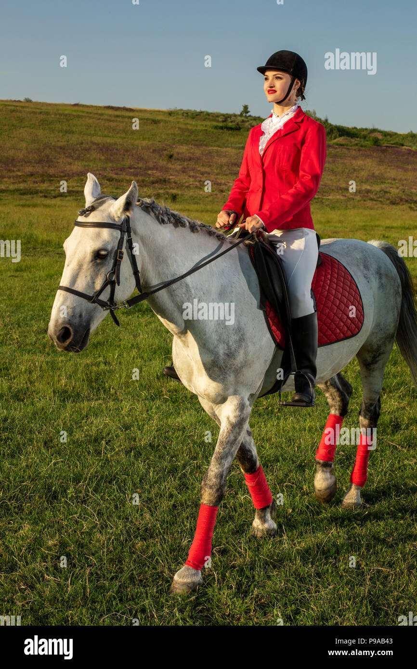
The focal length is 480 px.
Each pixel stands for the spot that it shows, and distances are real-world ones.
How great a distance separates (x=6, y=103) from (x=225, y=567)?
90.7 metres

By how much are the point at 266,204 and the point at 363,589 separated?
3096mm

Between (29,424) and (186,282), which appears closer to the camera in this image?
(186,282)

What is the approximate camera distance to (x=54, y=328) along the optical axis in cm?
286

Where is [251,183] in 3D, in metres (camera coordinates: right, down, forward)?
(0.38, -1.34, 4.26)

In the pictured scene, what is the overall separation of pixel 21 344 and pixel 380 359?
247 inches

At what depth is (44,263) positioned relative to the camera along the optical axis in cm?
1487

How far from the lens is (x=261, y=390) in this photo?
159 inches

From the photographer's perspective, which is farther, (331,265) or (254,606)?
(331,265)

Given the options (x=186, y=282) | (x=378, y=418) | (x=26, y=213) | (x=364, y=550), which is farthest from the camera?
(x=26, y=213)

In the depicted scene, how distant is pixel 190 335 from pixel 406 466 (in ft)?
10.9

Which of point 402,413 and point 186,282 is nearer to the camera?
point 186,282

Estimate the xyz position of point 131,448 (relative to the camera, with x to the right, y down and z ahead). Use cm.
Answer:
(-90, 133, 562)

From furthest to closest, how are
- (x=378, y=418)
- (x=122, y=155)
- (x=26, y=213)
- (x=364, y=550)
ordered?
(x=122, y=155), (x=26, y=213), (x=378, y=418), (x=364, y=550)

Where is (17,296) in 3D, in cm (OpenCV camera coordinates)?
(-463, -93, 1167)

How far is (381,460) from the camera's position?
17.9 feet

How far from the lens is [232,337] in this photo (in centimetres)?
349

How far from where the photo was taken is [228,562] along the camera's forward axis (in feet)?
12.8

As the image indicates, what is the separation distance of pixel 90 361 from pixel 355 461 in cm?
454

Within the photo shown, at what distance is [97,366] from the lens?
785 cm

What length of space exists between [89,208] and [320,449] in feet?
11.1

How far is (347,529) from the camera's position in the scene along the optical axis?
4.36 meters

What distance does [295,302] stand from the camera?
12.6ft
